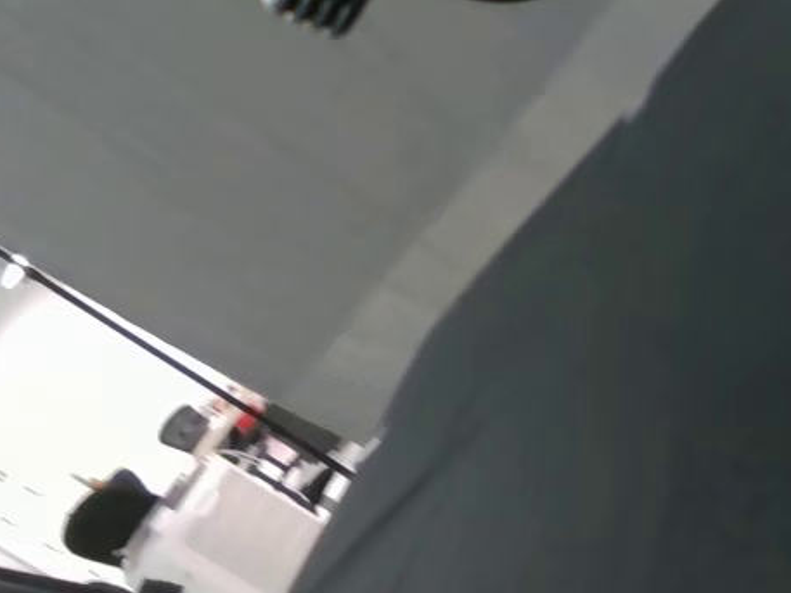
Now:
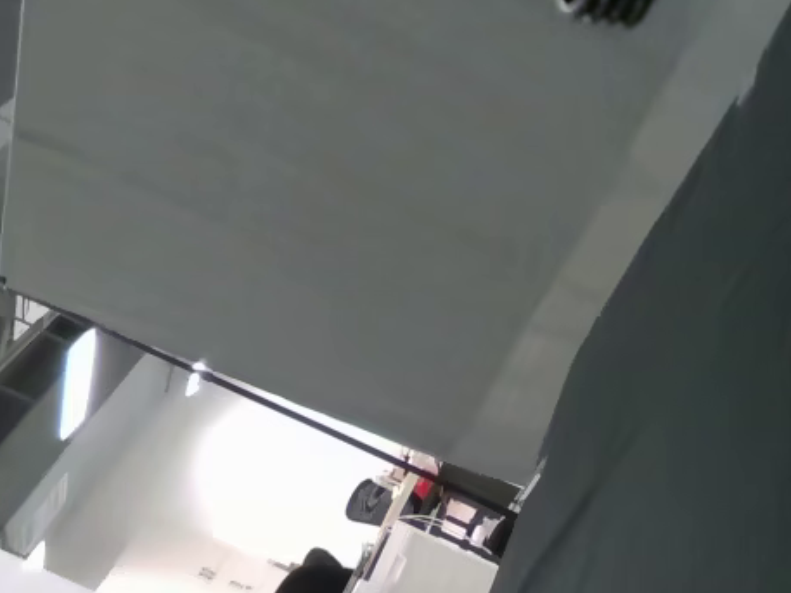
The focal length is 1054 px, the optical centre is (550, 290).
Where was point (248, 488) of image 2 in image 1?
[58, 395]
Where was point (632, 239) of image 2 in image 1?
[503, 217]
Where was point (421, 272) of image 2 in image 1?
[285, 211]
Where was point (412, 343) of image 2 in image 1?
[263, 280]
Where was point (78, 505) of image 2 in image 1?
out of view
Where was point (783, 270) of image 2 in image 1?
[648, 304]
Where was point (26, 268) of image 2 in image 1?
out of view
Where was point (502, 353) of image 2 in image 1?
[354, 306]
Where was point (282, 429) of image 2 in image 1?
[105, 340]
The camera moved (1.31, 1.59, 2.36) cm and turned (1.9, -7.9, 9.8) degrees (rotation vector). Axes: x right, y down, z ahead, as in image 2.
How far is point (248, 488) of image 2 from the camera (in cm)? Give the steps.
Match in image 1: (58, 395)
Lens distortion: small
Corrected for the turn = (58, 395) rotated by (-1.9, 7.9, -9.8) degrees = (249, 491)
Parallax in y = 491 - 488 = 3 px, too small to triangulate
Depth: about 652.5 cm
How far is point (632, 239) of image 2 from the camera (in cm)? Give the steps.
Match in image 1: (503, 217)
Lens distortion: small
Corrected for the turn = (503, 217) rotated by (-1.9, 7.9, -9.8) degrees = (639, 248)
Parallax in y = 248 - 239 = 9 px, too small to triangulate
Depth: about 192.5 cm
